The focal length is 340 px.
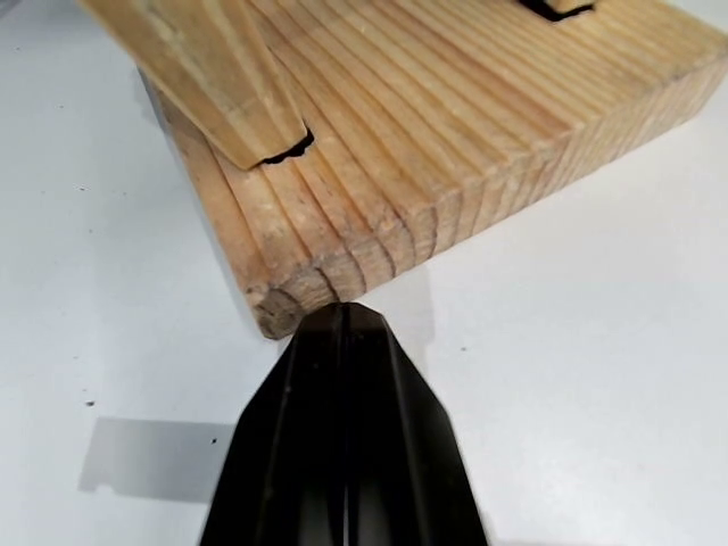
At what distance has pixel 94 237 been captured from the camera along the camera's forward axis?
114 mm

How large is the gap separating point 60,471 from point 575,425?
12.6 cm

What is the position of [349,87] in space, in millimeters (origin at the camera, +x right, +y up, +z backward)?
(-1, 64, -108)

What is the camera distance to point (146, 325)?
10.0cm

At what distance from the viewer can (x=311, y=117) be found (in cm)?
10.4

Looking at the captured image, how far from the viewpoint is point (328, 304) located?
0.10 metres

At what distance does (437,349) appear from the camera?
0.09 meters

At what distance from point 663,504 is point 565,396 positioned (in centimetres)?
2.9

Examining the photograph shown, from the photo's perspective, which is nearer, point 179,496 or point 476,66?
point 179,496

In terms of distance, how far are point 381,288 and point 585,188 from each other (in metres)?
0.07

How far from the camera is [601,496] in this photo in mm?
77

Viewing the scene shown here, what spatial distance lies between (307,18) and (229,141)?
0.07 meters

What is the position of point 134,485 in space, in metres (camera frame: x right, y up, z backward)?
(-0.052, -0.046, -0.082)

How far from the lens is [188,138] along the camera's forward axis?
108 mm

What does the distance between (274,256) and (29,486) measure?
0.272 ft

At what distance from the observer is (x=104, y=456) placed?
0.281 feet

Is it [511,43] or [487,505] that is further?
[511,43]

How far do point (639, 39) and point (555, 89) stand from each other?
0.04 metres

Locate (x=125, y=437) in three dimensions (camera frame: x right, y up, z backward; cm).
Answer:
(-5.8, -3.6, -8.7)

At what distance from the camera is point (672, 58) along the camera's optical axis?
99 millimetres
